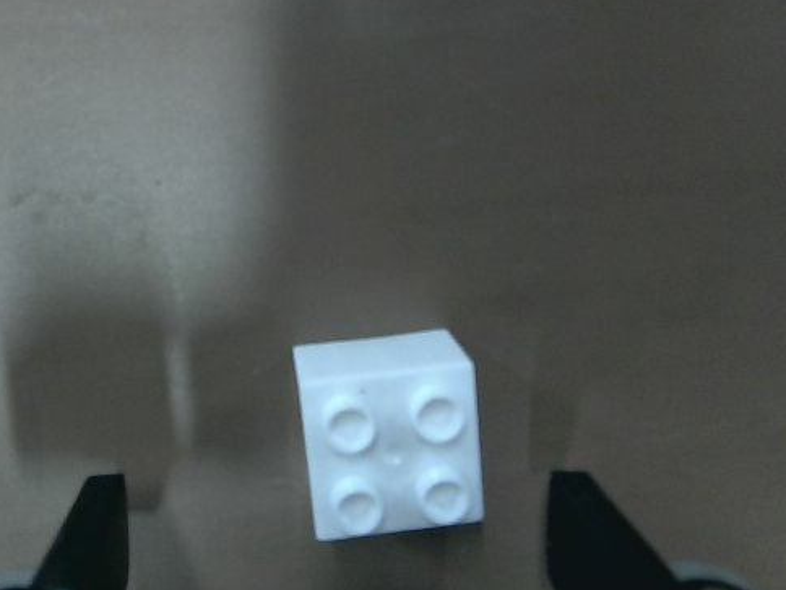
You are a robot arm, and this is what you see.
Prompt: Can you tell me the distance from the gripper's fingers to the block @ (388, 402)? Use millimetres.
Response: 30

